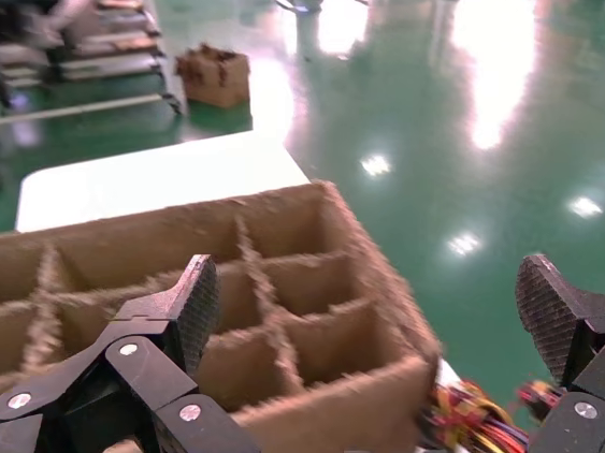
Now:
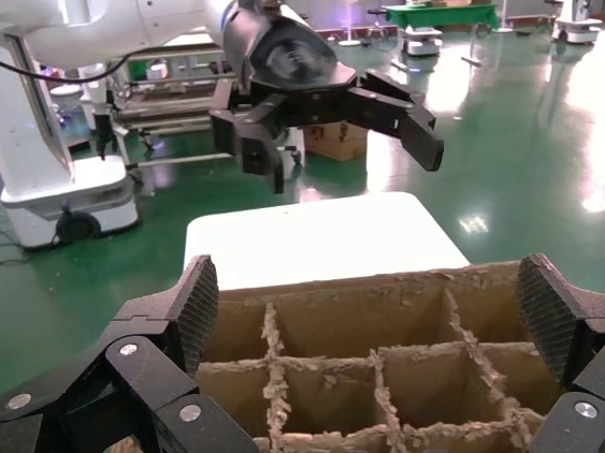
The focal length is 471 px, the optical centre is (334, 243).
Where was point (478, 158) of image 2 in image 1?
[365, 98]
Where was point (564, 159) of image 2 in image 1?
[446, 96]
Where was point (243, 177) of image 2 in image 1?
[116, 131]
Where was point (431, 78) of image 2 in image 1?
[320, 18]
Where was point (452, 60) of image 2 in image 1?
out of view
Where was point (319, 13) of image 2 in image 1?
out of view
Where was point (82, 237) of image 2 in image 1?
out of view
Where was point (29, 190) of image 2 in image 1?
out of view
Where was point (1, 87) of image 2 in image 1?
out of view
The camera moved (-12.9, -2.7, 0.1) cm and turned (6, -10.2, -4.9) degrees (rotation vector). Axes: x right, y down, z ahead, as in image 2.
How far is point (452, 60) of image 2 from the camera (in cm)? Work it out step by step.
In image 1: out of view, so can't triangulate
Depth by eye ≈ 553.4 cm
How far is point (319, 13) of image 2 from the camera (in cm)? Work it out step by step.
In image 1: out of view, so can't triangulate
Depth by eye ≈ 725.0 cm
